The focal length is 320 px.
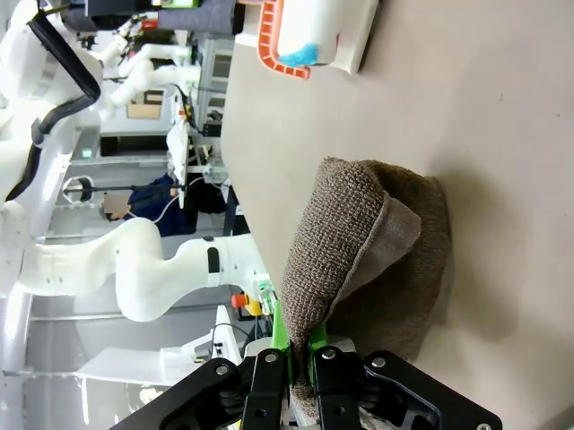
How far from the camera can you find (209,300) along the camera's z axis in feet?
11.30

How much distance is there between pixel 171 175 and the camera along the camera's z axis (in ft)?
7.32

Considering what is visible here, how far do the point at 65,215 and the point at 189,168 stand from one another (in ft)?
8.29

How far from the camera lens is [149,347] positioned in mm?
2836

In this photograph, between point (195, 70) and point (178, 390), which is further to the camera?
point (195, 70)

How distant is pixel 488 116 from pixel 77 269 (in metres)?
0.75

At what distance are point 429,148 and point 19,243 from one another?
0.74m

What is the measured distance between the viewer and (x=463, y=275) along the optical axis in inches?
7.10

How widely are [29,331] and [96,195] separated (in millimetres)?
1672

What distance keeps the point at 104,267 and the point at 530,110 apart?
0.77 m

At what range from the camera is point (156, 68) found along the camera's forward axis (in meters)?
1.70

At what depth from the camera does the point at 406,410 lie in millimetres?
83

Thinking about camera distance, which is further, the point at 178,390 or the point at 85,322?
the point at 85,322

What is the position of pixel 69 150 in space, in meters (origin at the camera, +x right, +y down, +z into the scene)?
(-3.438, -1.107, 4.307)

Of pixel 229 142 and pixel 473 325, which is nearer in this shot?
pixel 473 325

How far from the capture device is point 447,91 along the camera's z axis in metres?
0.18

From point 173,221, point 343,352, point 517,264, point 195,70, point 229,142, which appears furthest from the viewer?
point 173,221

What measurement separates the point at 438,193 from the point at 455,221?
0.81 inches

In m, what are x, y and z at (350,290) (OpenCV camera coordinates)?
(0.025, 0.028, 0.127)

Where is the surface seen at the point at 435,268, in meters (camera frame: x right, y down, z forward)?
(0.091, 0.029, 0.187)

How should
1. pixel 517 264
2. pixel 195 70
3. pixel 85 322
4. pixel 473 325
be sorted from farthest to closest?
pixel 85 322
pixel 195 70
pixel 473 325
pixel 517 264

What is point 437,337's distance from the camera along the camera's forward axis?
0.656ft

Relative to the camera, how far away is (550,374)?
0.388 feet
